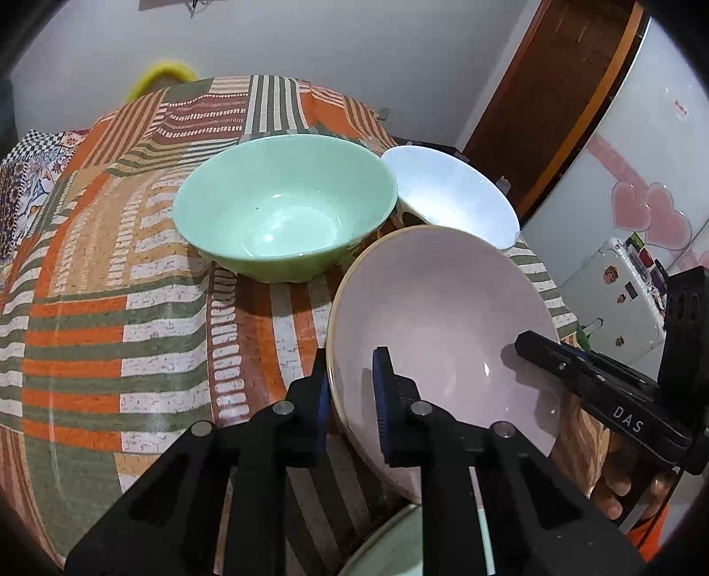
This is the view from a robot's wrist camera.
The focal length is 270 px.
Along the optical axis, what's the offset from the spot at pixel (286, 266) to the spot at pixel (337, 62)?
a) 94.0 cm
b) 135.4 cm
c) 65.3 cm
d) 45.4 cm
a
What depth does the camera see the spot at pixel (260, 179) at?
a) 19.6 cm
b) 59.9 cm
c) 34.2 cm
a
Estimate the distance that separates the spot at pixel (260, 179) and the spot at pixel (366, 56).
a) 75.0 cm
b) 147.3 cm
b
